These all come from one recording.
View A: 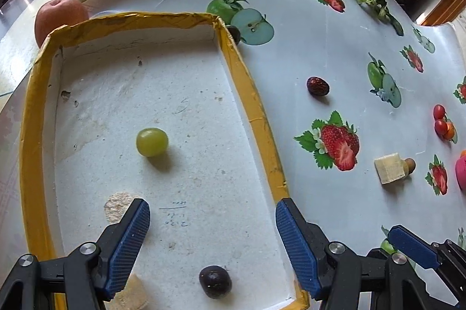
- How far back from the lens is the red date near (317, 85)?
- 24.1 centimeters.
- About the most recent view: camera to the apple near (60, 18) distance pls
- 17.7 centimeters.
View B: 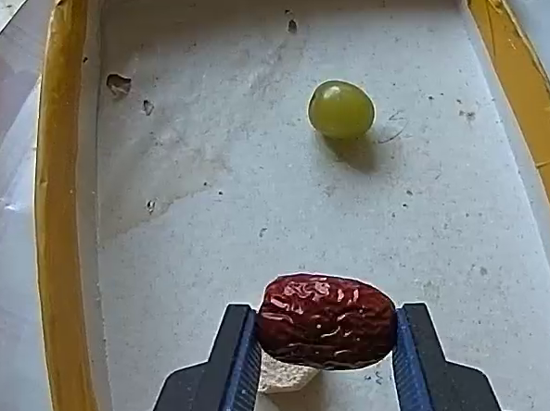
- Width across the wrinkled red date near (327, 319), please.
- 2.0 centimeters.
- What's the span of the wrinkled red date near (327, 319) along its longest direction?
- 2.8 centimeters.
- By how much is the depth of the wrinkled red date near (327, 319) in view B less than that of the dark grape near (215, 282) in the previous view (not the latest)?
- 3.3 centimeters.
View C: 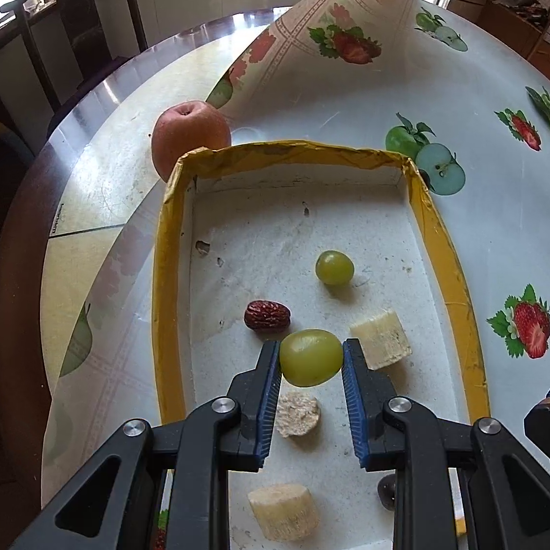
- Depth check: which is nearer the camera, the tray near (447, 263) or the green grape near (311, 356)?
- The green grape.
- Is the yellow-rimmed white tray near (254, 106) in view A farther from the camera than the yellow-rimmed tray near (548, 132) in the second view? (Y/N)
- N.
